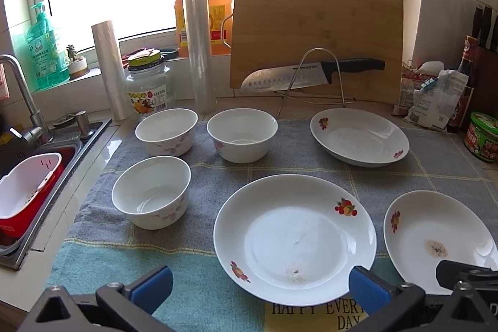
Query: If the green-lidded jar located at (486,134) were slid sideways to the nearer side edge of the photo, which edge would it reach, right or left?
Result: right
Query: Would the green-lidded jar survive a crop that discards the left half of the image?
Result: yes
